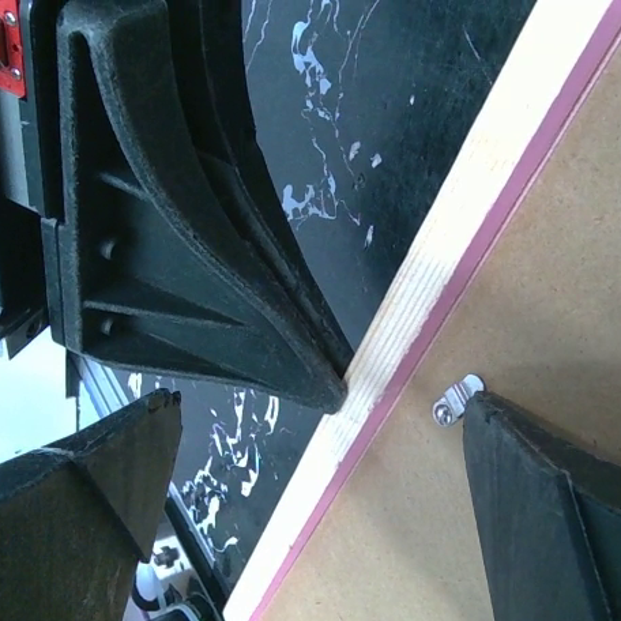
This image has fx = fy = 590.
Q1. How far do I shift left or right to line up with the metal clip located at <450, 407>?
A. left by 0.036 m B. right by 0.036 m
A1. B.

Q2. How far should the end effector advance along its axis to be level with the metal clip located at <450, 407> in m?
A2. 0.005 m

